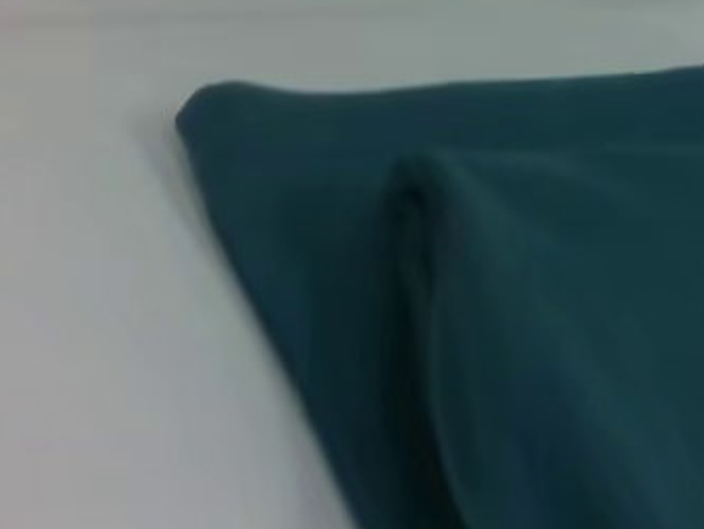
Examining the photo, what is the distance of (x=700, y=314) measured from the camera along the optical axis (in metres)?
0.320

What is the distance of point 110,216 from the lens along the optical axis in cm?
31.3

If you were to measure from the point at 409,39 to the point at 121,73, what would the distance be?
93mm

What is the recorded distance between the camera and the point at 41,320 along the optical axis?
0.933ft

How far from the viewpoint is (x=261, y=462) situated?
267 millimetres

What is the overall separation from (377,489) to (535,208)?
105 millimetres

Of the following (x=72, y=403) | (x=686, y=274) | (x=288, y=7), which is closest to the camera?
(x=72, y=403)

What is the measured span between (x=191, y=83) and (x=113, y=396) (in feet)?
0.382

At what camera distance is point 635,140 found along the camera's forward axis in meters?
0.375

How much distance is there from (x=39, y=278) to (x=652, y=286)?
0.490ft

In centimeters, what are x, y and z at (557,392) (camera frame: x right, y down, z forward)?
(4.5, 2.8, 28.3)

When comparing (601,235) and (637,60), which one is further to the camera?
(637,60)

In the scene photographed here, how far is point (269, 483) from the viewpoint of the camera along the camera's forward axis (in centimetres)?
26.3

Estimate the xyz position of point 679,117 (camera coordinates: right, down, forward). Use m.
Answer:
(0.100, -0.045, 0.391)

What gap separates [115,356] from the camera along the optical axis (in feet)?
0.922

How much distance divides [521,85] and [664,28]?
7.9 centimetres

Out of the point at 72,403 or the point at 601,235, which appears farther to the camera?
the point at 601,235

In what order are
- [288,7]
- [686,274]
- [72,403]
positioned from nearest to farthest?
[72,403], [686,274], [288,7]

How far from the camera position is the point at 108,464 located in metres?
0.260

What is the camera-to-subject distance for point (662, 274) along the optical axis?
0.328m

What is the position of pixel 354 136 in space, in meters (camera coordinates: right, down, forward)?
(0.001, -0.035, 0.351)

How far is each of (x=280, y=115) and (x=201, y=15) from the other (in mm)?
53
